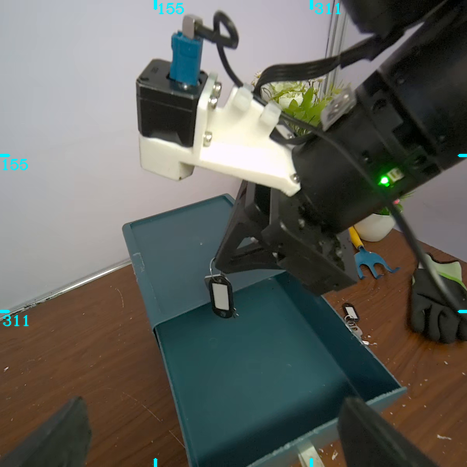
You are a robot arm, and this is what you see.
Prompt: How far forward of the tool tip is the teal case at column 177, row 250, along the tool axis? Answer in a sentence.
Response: The approach depth from the fingertips to the teal case at column 177, row 250 is about 24.0 cm.

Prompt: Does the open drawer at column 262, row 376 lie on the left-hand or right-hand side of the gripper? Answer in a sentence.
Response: Relative to my fingers, the open drawer at column 262, row 376 is on my right.

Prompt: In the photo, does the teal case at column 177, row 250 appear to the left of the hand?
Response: yes

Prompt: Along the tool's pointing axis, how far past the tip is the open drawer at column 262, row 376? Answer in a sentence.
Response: The open drawer at column 262, row 376 lies ahead of the gripper tips, along the gripper axis, by 13.9 cm.

